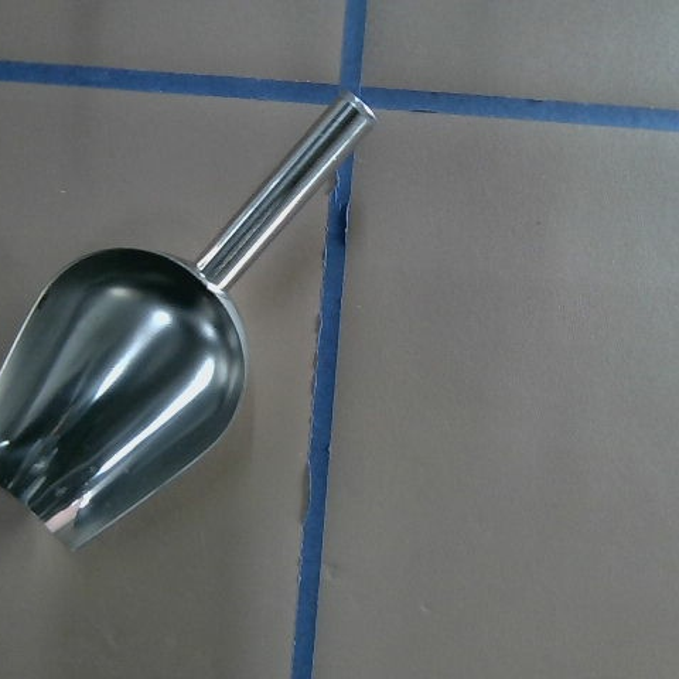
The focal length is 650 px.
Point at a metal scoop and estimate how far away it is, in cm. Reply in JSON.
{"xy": [118, 385], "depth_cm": 28.6}
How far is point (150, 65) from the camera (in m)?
0.315
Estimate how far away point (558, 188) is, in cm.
31.5
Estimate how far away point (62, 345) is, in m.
0.283
